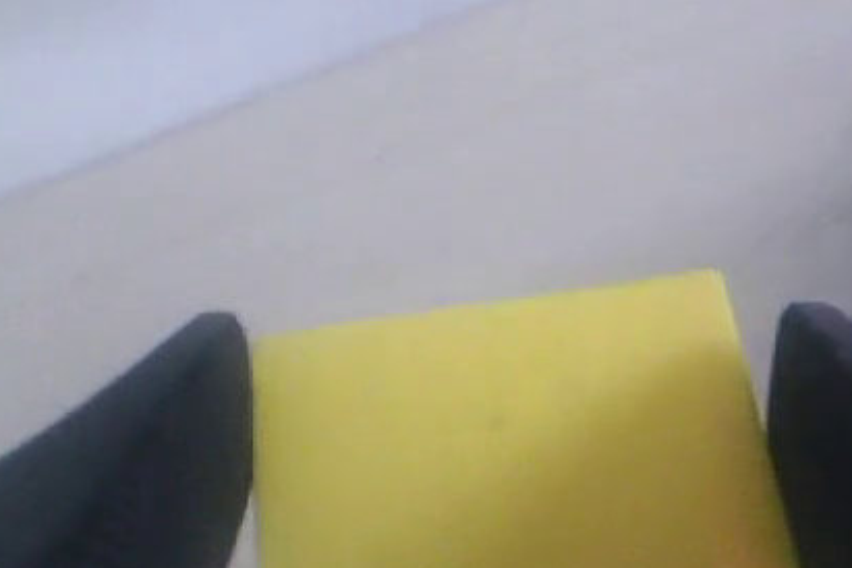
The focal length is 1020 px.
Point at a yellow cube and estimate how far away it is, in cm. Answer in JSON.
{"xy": [515, 496], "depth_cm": 10.5}
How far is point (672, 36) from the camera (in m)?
0.391
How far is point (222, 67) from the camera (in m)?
0.416
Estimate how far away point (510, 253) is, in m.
0.356
